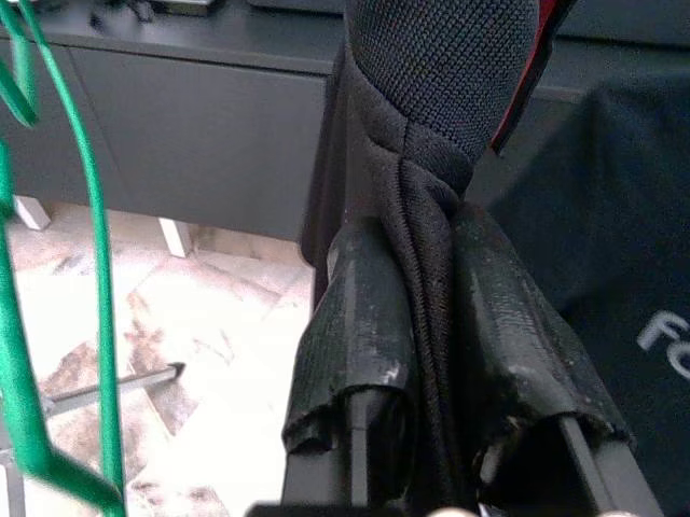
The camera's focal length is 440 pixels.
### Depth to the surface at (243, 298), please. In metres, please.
approx. 1.024m

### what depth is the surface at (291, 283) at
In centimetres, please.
approx. 105.6cm

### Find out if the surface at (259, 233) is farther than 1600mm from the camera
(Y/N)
N

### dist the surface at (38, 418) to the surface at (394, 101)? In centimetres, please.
approx. 9.6cm

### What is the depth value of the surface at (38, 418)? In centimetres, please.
approx. 9.0cm

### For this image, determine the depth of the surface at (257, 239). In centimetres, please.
approx. 115.3cm

